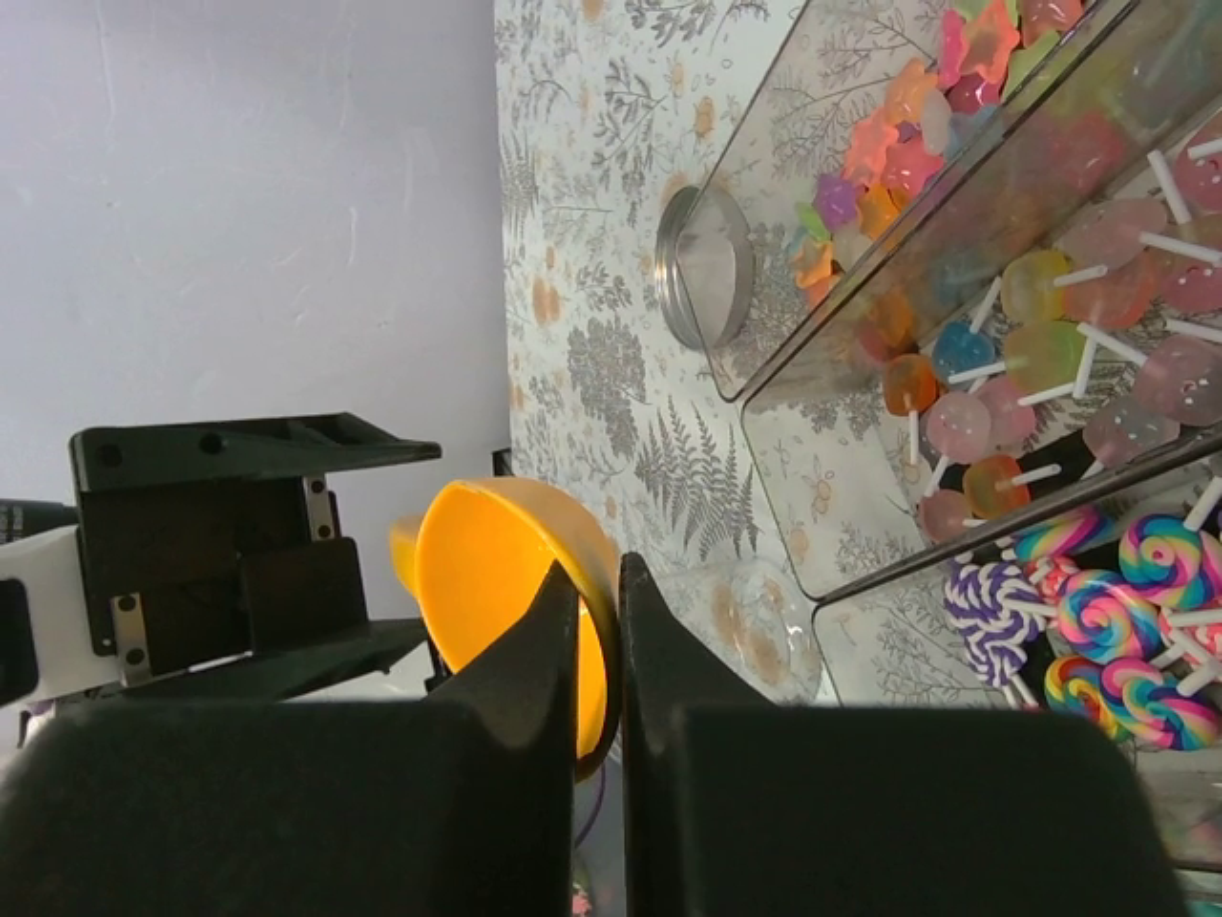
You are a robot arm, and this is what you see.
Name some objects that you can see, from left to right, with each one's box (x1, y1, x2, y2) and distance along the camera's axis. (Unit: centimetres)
star-shaped candy: [792, 239, 834, 288]; 30.7 cm
star-shaped candy: [842, 109, 899, 183]; 26.3 cm
star-shaped candy: [857, 185, 899, 241]; 27.1 cm
star-shaped candy: [882, 141, 943, 199]; 25.4 cm
round candy lollipop: [882, 353, 938, 464]; 27.3 cm
star-shaped candy: [884, 59, 938, 126]; 24.7 cm
star-shaped candy: [938, 10, 968, 90]; 23.0 cm
star-shaped candy: [962, 0, 1020, 82]; 21.7 cm
round candy lollipop: [962, 455, 1062, 520]; 24.4 cm
round candy lollipop: [1001, 250, 1071, 323]; 22.3 cm
round candy lollipop: [1002, 504, 1117, 562]; 20.4 cm
star-shaped candy: [1004, 31, 1060, 99]; 21.3 cm
swirl lollipop: [1058, 571, 1161, 663]; 21.5 cm
round candy lollipop: [1083, 395, 1180, 476]; 20.5 cm
round candy lollipop: [1102, 659, 1218, 751]; 20.4 cm
round candy lollipop: [1119, 514, 1222, 609]; 19.6 cm

